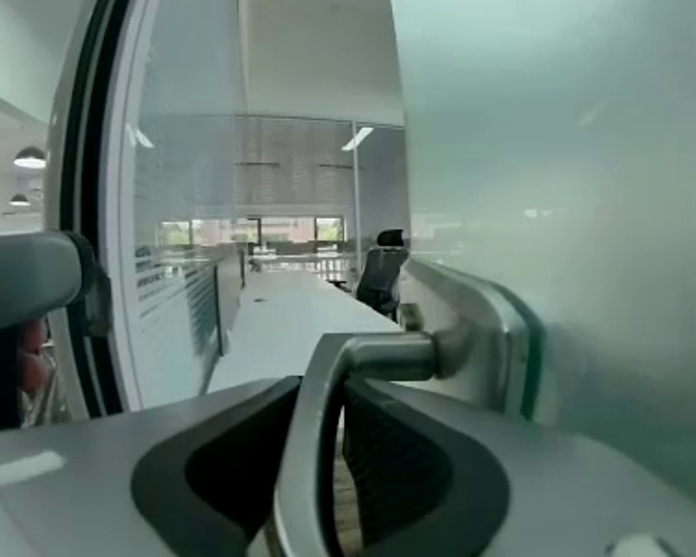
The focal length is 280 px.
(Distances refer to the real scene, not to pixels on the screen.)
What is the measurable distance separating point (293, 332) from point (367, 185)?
8.702 feet

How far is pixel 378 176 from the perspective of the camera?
3.249 metres

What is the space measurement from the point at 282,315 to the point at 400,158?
2841 mm

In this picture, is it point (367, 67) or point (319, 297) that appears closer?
point (319, 297)

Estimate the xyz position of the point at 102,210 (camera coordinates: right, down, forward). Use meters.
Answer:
(-0.263, -0.068, 0.232)

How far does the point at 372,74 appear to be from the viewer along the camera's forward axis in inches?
113.64

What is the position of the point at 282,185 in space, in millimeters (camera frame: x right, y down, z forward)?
(-755, -1060, 3038)

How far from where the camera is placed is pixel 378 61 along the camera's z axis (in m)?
2.855

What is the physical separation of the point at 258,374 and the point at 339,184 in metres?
2.880

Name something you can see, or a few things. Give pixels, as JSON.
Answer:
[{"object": "glass door", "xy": [635, 147]}]

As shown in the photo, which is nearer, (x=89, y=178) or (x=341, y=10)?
(x=89, y=178)

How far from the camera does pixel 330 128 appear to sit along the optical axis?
3011mm

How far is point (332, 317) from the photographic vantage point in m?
1.161

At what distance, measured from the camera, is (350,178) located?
3.194 m

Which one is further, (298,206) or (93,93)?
(298,206)

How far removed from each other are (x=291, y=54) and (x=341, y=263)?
8.489ft

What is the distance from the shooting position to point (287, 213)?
312.8 cm

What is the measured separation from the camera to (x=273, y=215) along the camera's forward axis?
10.160 ft
